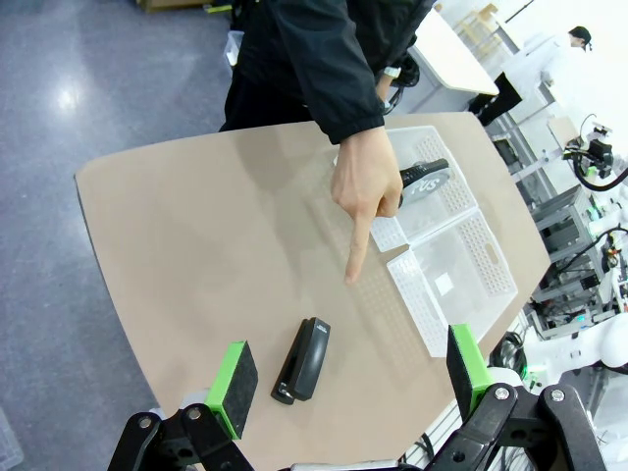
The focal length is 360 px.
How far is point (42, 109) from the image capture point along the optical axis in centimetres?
118.5

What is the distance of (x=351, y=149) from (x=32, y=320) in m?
1.230

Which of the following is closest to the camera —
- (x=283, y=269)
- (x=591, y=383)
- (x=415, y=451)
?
(x=283, y=269)

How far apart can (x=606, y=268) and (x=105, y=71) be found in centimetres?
330.0

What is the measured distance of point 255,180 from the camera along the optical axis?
544mm

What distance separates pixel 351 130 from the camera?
0.387 meters

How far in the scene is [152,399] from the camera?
3.545ft

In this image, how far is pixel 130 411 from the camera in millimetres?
1020

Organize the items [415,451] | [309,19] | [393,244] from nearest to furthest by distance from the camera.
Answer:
[309,19], [393,244], [415,451]

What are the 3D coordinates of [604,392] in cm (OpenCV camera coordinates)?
(308.2, 160.3, 261.1)

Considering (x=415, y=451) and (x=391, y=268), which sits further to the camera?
(x=415, y=451)

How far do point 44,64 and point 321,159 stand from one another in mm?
1651

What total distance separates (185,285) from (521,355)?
0.994 meters

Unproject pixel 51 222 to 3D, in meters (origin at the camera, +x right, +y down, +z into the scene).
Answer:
(-0.999, -0.071, 1.094)

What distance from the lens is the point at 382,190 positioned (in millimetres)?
387

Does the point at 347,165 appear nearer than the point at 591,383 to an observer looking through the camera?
Yes

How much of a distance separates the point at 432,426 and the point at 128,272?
70.8 cm

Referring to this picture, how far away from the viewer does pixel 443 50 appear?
1.237 metres

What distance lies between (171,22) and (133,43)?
0.322m

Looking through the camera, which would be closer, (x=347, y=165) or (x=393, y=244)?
(x=347, y=165)

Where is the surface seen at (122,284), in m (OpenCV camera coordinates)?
(-0.234, 0.052, 0.388)

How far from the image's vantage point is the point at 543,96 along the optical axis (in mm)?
2848

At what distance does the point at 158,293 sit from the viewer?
16.08 inches
